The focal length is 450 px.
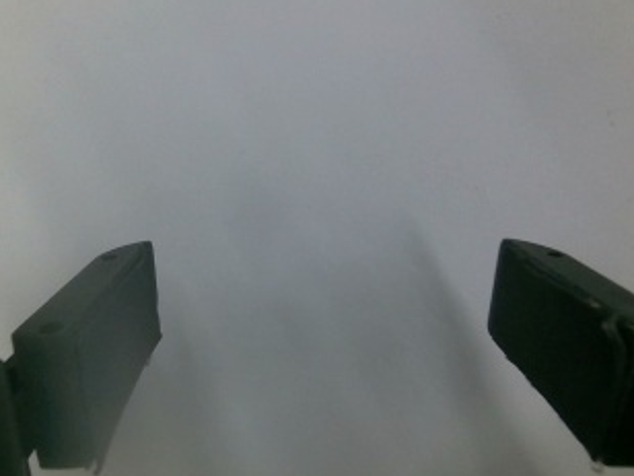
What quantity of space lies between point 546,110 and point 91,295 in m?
0.13

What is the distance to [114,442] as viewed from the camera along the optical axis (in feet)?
0.44

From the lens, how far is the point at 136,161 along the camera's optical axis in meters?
0.14

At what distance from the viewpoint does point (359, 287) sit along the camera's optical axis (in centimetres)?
13.5

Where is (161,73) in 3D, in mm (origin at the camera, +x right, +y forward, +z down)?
(-48, 135, -51)

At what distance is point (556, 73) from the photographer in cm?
13.6

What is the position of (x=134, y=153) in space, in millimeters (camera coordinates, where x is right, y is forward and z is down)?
(-57, 135, -26)

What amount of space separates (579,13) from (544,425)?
121mm

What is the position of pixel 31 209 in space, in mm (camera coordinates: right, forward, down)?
(-90, 135, -9)

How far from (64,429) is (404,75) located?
12.3cm

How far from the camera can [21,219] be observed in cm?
13.5

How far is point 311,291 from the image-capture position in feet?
0.44

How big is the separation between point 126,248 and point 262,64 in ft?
0.24

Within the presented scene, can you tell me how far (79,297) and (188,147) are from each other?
0.244 feet

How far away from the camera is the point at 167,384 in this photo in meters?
0.13

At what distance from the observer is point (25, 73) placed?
13.5cm

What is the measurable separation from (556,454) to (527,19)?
128 millimetres

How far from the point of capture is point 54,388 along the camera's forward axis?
62mm
